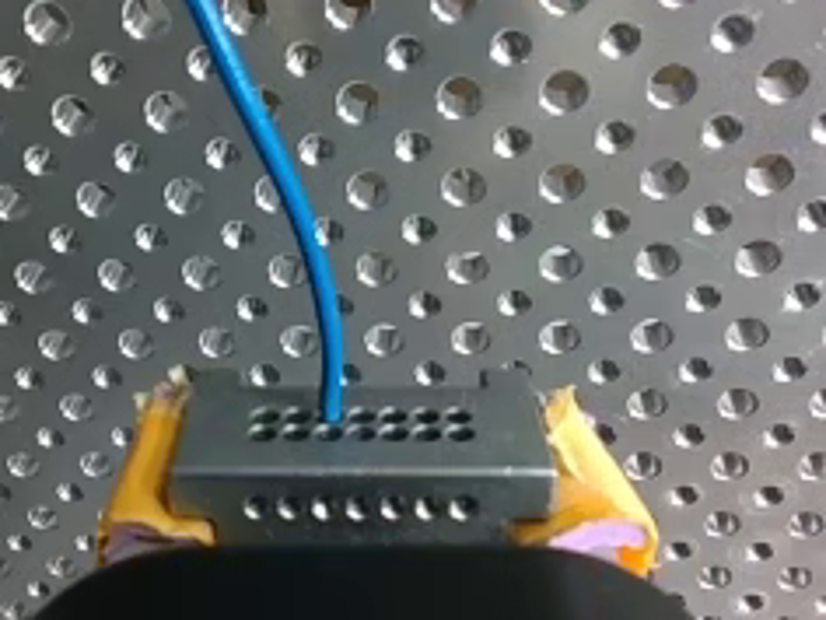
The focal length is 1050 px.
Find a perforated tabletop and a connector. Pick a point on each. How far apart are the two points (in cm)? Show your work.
Perforated tabletop: at (733, 190), depth ≈ 21.4 cm
Connector: at (358, 481), depth ≈ 11.2 cm
Offset in the image plane ≈ 8.7 cm
Depth offset = 21.4 - 11.2 = 10.2 cm
Total distance = √(offset in the image plane² + depth offset²) = √(8.7² + 10.2²) = 13.4 cm
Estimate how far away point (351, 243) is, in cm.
23.1
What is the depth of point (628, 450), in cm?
25.7
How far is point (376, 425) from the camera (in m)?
0.12
